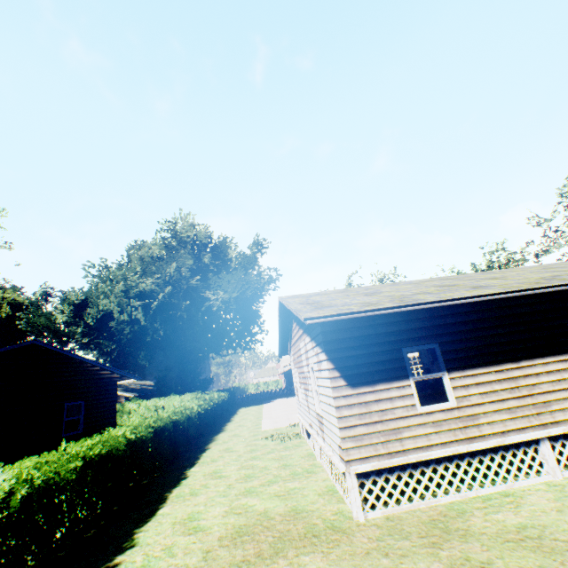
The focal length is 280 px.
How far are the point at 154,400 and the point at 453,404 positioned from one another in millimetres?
24810

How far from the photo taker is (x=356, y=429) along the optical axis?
6938mm

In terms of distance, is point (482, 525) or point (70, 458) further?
point (70, 458)

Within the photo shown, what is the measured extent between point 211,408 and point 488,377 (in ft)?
76.2

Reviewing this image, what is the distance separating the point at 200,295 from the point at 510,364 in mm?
36115

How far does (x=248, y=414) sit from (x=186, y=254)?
2277cm

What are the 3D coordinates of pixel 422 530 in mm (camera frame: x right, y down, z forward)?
(2777, 4956, 5715)

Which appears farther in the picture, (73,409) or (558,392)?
(73,409)

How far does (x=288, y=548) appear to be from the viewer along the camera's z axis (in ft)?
19.0

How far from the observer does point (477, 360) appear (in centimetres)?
765

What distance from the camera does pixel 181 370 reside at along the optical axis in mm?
40094

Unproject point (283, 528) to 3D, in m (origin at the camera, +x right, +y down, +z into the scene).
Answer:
(-0.01, 5.65, 6.56)

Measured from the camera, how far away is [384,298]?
26.7 ft

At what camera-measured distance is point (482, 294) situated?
269 inches

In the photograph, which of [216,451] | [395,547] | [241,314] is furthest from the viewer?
[241,314]

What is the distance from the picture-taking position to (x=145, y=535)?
23.7ft

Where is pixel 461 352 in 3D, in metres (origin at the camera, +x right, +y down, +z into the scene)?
(4.80, 1.86, 7.69)

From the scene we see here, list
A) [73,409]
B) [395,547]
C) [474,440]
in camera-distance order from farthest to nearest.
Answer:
1. [73,409]
2. [474,440]
3. [395,547]

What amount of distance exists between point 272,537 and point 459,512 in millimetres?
4105

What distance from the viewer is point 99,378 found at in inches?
666

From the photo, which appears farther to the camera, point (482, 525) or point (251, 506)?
point (251, 506)

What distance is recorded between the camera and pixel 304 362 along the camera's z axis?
11281 millimetres

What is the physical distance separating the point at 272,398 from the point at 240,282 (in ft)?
68.6
